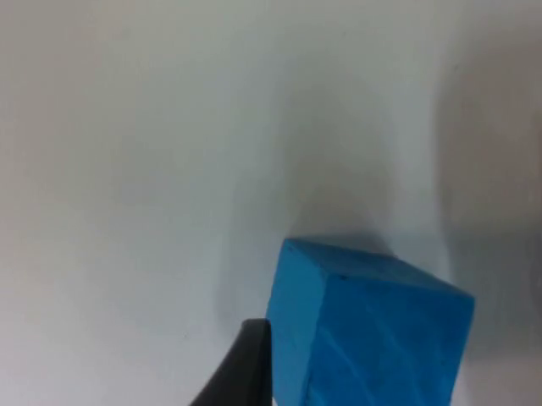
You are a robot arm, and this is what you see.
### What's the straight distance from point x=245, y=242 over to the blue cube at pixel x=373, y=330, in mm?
59 millimetres

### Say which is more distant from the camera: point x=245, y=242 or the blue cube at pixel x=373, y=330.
point x=245, y=242

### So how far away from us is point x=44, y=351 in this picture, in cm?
17.6 centimetres

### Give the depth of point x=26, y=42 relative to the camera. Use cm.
16.4 centimetres

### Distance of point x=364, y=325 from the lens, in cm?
14.8 centimetres

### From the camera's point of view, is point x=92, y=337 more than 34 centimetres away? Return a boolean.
false

